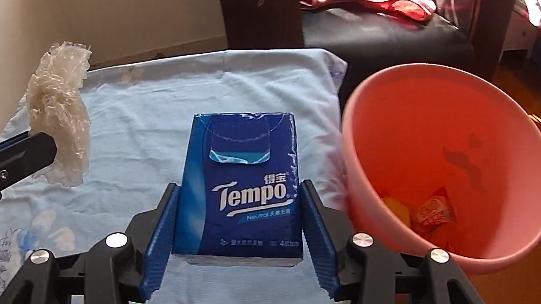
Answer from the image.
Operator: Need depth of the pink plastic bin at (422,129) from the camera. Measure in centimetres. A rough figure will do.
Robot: Around 28 cm.
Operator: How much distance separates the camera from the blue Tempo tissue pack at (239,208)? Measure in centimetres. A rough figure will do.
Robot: Around 11 cm.
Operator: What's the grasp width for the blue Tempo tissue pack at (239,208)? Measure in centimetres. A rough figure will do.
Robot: Around 5 cm.
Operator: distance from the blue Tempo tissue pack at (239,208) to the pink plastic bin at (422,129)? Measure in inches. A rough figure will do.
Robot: Around 11 in.
